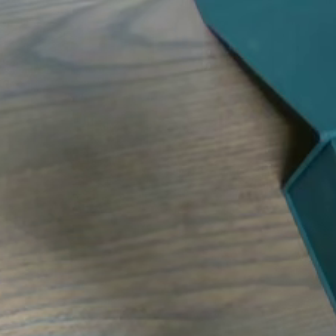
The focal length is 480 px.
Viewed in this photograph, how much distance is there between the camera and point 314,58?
0.37 m

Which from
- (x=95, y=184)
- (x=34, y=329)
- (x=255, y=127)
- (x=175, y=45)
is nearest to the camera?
(x=34, y=329)

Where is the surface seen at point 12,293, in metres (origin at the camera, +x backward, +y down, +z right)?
(-0.326, 0.090, -0.111)

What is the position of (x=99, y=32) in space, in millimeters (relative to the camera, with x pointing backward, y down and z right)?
(-428, -120, -61)

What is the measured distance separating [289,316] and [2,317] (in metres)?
0.20

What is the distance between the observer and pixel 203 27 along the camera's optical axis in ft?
1.44

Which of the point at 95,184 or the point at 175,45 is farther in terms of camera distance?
the point at 175,45

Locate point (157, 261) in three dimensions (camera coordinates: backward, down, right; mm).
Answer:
(-348, 67, -9)

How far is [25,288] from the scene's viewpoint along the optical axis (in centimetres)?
32.9

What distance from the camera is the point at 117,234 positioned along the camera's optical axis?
0.35 meters

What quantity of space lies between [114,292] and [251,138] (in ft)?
0.53

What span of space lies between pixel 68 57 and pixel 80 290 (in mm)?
202

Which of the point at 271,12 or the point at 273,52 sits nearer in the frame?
the point at 273,52

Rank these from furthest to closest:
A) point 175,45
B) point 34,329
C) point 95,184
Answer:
point 175,45
point 95,184
point 34,329

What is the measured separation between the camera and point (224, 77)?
1.371 feet

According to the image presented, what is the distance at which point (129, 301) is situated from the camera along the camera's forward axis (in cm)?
33.3

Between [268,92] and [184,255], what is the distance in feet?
0.51

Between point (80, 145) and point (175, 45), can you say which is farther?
point (175, 45)

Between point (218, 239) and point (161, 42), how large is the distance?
179 millimetres

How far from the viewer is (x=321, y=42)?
1.261 feet

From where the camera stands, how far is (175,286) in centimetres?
34.2

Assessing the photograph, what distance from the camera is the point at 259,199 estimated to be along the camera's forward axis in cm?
37.6

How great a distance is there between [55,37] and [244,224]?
227mm
